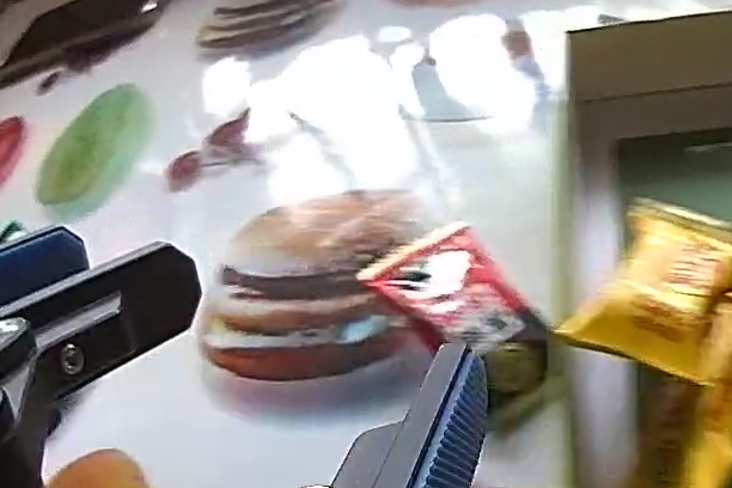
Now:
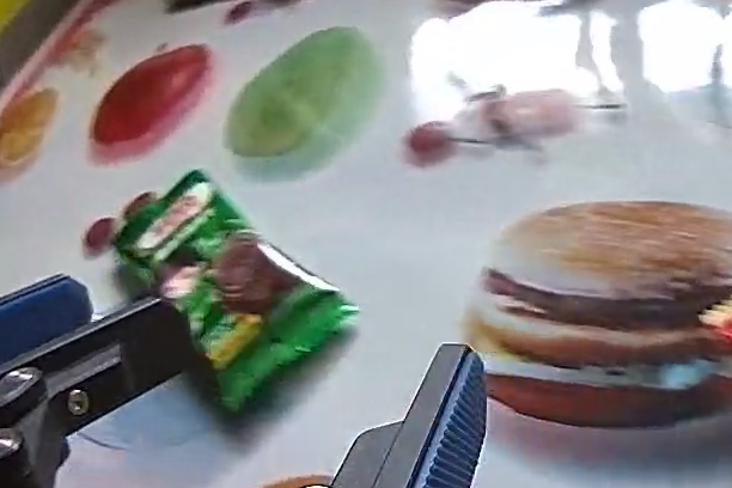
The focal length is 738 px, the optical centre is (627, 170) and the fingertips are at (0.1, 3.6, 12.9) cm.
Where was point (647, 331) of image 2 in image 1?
[338, 298]
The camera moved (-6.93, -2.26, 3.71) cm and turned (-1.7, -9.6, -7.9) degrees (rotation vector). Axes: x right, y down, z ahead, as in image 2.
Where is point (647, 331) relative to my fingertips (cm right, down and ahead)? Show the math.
In image 1: (338, 298)
Lens distortion: too large to triangulate
Depth by eye ≈ 21.5 cm
Right of the camera = (x − centre x) × depth / focal length = (647 − 627) × 21.5 / 738 = 0.6 cm
Down from the camera = (y − centre y) × depth / focal length = (331 − 170) × 21.5 / 738 = 4.7 cm
Offset = (right, down, depth) − fingertips = (0.6, 4.7, 21.5) − (0.1, 3.6, 12.9) = (0.5, 1.1, 8.6) cm
If I closed now, would that point be between the fingertips? no
